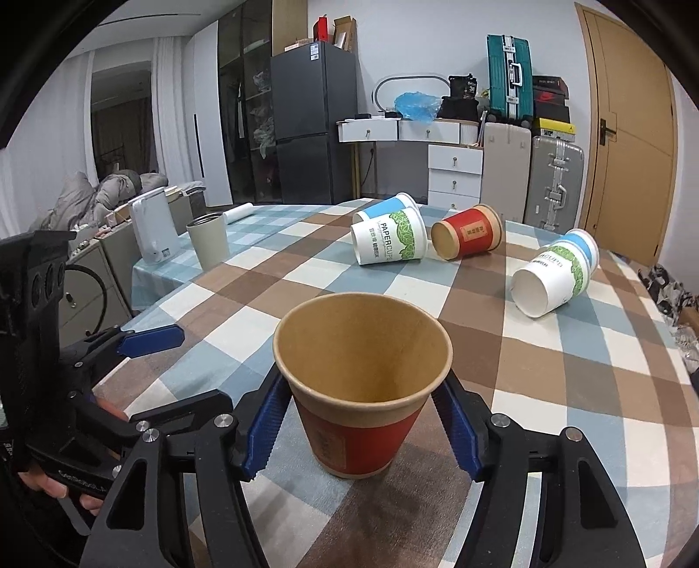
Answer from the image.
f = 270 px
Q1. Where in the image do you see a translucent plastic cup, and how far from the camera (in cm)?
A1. The camera can't see the translucent plastic cup from here.

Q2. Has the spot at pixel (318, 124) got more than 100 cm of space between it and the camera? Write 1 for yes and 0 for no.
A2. 1

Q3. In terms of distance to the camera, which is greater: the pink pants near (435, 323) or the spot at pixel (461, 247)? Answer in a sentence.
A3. This photo doesn't show any pink pants.

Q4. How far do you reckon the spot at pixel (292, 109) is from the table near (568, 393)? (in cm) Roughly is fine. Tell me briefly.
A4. Around 242 cm.

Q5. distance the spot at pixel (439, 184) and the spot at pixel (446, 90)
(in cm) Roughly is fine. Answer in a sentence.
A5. It comes to 92 cm.

